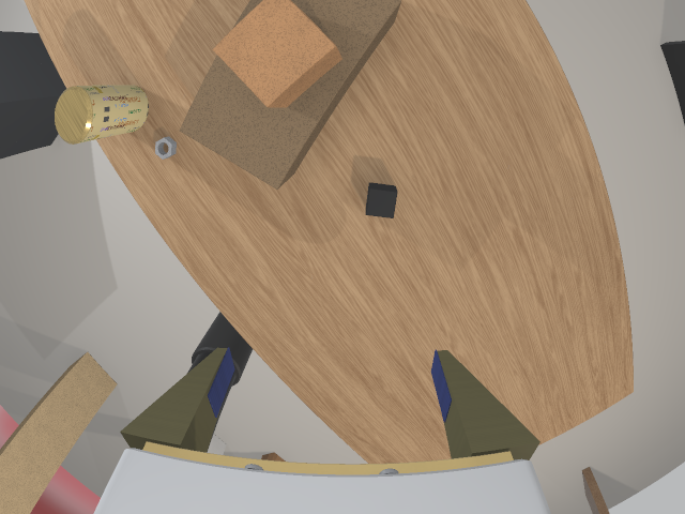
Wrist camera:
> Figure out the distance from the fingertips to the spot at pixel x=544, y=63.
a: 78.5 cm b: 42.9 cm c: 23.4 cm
b
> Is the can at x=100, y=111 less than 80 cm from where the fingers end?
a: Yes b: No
a
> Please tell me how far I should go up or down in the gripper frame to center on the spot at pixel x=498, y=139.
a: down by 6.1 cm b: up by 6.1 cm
b
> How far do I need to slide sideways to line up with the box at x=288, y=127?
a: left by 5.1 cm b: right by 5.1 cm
a
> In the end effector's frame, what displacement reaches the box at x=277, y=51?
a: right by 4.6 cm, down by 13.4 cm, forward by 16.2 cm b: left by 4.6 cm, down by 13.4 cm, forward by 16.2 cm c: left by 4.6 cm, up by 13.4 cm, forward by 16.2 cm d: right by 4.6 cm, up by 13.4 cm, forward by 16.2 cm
c
